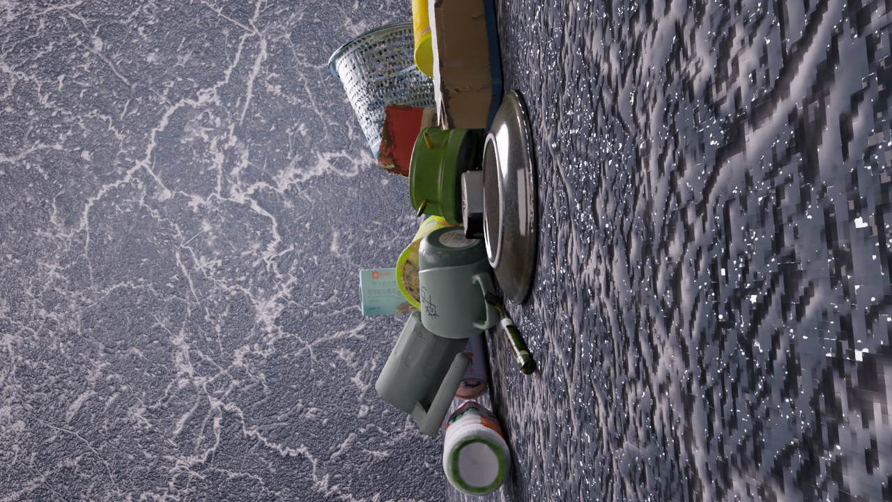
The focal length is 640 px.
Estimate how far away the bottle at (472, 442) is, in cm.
72.1
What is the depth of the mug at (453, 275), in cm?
71.6
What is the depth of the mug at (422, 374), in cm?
76.5
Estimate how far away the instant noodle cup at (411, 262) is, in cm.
85.8
